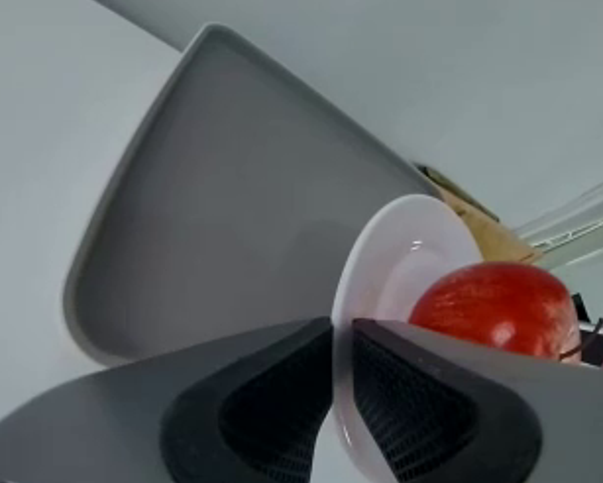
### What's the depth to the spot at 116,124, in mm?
162

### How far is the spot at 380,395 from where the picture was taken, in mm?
97

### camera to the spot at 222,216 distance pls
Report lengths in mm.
183

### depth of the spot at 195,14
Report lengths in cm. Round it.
29

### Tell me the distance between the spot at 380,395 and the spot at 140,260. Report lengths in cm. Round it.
12

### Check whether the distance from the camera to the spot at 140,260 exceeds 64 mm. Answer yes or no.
yes

